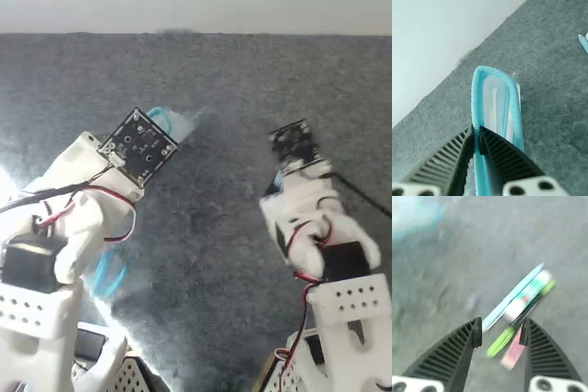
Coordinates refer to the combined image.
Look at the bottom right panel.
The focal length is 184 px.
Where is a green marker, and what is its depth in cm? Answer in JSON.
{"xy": [500, 345], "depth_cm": 22.8}
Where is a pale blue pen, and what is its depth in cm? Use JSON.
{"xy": [512, 296], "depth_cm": 25.0}
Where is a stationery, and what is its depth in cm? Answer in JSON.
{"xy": [523, 302], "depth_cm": 24.1}
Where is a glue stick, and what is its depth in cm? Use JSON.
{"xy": [529, 294], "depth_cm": 24.7}
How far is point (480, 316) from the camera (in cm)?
24.3
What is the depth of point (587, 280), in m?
0.287
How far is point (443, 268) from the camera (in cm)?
25.7
